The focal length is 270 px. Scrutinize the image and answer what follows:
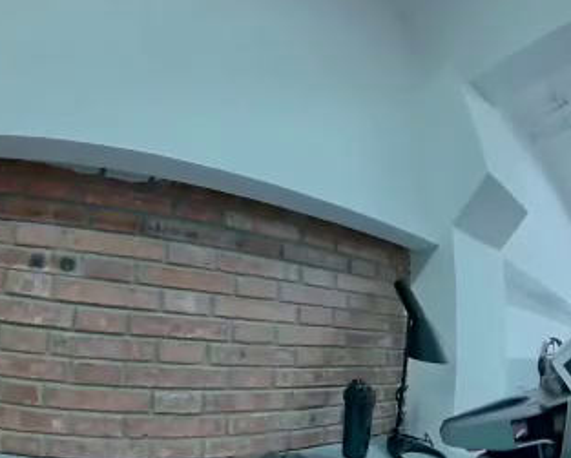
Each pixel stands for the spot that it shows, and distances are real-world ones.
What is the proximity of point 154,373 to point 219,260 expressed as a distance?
0.318m

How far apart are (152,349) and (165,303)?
110 mm

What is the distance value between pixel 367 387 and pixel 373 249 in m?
0.481

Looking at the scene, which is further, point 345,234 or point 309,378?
point 345,234

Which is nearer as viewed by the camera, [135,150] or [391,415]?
[135,150]

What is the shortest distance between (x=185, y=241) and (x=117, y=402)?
41.0 cm

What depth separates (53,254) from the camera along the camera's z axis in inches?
20.22

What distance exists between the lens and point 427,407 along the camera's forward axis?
2.390 ft

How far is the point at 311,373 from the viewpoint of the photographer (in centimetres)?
68.9

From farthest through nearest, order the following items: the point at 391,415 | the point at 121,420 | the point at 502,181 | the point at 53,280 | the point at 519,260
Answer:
the point at 519,260, the point at 502,181, the point at 391,415, the point at 53,280, the point at 121,420

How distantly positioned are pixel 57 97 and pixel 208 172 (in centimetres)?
38.4

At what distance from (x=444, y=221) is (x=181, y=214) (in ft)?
2.772

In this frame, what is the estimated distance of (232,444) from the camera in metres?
0.527

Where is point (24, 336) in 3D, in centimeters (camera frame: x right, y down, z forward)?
(-56.4, 18.9, 42.3)

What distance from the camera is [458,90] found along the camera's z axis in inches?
38.84

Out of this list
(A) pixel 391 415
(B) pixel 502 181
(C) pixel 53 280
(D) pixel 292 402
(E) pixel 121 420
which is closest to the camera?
(E) pixel 121 420

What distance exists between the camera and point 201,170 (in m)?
0.618

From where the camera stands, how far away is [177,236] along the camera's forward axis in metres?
0.658

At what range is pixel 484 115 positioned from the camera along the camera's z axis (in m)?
0.997

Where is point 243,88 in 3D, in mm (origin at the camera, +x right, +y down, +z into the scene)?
(-106, -375, 731)

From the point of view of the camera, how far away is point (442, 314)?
825mm

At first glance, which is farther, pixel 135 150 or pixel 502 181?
pixel 502 181

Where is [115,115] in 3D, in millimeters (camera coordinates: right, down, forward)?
(-353, -261, 549)
